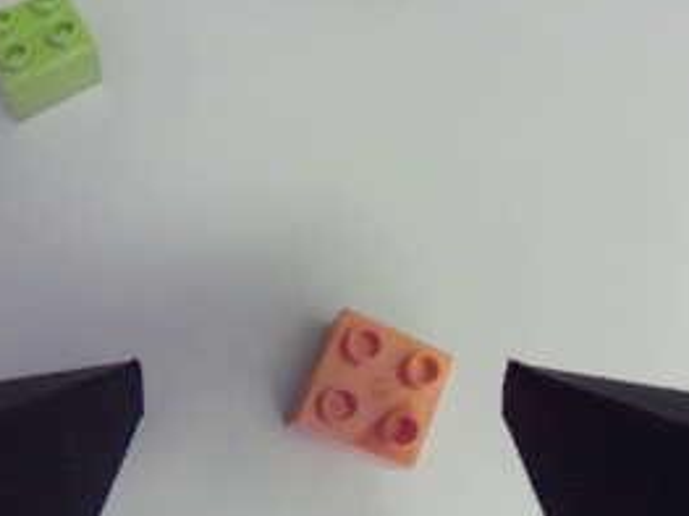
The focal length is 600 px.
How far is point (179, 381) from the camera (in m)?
0.149
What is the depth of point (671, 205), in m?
0.210
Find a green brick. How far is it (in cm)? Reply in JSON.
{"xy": [35, 40], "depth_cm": 15.6}
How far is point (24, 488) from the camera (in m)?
0.066
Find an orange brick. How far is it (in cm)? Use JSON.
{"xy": [381, 370], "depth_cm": 14.2}
